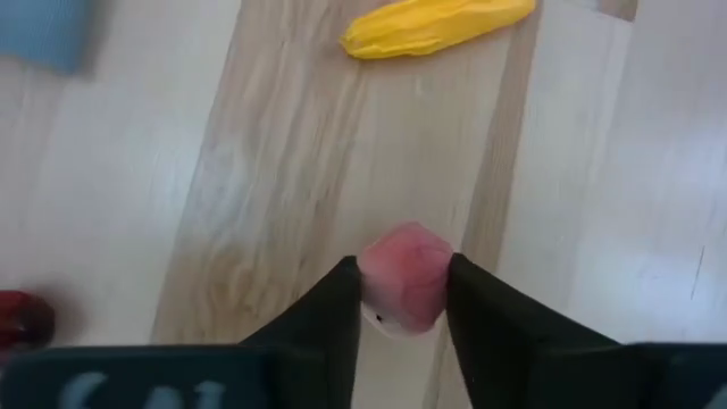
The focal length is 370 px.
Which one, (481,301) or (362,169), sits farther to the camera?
(362,169)

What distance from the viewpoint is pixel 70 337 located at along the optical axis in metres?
0.111

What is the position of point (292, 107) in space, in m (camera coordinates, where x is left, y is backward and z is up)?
(0.024, -0.119, 0.033)

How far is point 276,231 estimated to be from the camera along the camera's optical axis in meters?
0.118

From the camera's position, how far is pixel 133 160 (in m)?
0.113

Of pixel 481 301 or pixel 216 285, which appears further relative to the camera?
pixel 216 285

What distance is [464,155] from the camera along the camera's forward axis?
0.126 m

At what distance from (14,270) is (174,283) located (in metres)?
0.046

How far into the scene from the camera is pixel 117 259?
11.3cm

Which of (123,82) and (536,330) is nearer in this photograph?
(536,330)

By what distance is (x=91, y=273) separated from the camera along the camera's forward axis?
0.367 feet

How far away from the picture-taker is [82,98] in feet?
0.367

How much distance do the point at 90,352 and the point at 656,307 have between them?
0.167m

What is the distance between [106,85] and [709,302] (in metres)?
0.222

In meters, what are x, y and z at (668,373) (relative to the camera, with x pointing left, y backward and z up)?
(-0.029, -0.035, -0.016)

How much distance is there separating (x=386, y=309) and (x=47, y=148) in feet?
0.370

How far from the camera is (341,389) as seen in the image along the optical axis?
7.2 centimetres
